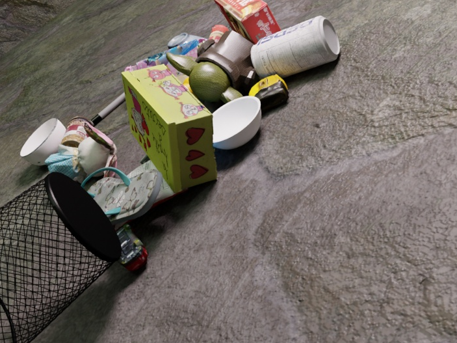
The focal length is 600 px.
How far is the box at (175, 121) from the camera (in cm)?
94.5
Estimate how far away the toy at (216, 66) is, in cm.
106.4
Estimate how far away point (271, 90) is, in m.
0.974
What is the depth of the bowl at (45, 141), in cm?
133.1
